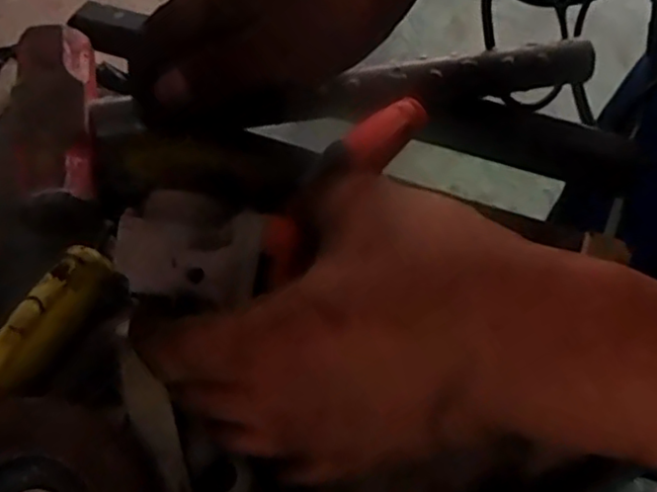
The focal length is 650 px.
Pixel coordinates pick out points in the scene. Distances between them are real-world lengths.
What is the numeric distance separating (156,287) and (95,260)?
72 millimetres

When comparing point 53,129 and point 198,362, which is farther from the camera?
point 53,129

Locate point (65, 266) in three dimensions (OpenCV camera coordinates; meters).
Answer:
(-0.122, 0.009, 0.298)

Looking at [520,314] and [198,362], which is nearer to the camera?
[520,314]

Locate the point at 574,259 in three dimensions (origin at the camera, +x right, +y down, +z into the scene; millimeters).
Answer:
(70, 4, 183)

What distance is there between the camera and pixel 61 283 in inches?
11.51

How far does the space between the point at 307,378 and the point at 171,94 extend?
0.137 meters

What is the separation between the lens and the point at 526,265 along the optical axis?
18.2 cm

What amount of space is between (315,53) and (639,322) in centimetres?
16.0

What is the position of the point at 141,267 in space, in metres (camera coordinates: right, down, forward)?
(-0.073, 0.008, 0.252)

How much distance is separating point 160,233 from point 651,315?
174 millimetres

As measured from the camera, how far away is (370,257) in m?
0.191

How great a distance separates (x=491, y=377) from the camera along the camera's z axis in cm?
18.1

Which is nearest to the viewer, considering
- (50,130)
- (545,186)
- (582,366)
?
(582,366)

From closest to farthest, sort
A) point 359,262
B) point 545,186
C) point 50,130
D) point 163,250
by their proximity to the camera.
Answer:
1. point 359,262
2. point 163,250
3. point 50,130
4. point 545,186

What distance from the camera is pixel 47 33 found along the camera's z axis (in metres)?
0.341

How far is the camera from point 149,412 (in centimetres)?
27.0

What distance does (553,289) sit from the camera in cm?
17.8

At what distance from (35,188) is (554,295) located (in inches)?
9.78

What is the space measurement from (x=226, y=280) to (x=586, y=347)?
126mm

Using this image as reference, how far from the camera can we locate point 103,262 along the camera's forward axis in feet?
1.005

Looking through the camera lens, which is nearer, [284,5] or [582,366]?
[582,366]

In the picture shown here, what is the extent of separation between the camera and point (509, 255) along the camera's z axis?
7.24 inches
